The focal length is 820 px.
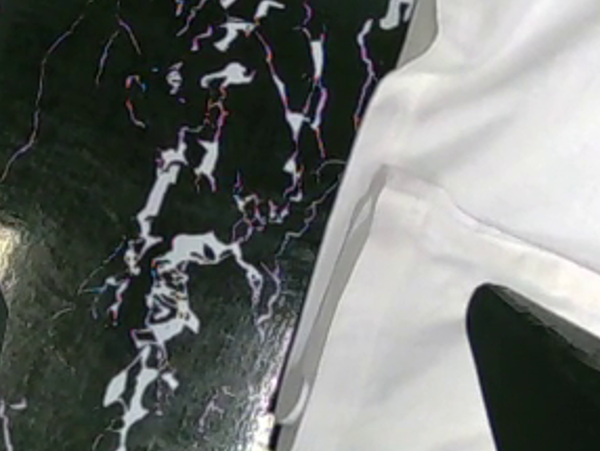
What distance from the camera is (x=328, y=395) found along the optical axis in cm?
34.2

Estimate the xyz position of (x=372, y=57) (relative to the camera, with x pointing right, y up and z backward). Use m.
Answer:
(0.032, 0.076, -0.373)

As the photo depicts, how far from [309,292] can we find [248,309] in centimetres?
2.8

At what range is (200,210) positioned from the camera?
35.3 centimetres

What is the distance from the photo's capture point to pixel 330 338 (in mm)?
347

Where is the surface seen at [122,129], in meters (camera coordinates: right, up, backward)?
(-0.077, 0.042, -0.348)

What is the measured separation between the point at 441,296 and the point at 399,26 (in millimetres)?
124

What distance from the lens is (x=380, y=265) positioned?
352 mm

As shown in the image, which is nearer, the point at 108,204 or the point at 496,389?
the point at 496,389

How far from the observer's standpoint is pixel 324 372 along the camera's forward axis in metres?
0.34

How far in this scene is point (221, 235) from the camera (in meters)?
0.35

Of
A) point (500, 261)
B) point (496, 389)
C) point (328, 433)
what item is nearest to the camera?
point (496, 389)

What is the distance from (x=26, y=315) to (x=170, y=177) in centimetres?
8.4

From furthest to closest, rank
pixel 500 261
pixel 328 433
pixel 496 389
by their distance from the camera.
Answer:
pixel 500 261 → pixel 328 433 → pixel 496 389

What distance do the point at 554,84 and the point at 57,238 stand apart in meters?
0.23

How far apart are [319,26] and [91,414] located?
197 mm

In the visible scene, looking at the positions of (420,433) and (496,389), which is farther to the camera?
(420,433)

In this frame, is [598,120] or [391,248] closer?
[391,248]

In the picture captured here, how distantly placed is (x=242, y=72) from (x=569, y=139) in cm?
15.3

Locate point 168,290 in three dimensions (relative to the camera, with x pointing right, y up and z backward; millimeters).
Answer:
(-56, -28, -349)

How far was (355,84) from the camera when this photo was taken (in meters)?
0.37

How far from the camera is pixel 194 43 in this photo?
0.36 m

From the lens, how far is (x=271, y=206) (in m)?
0.36
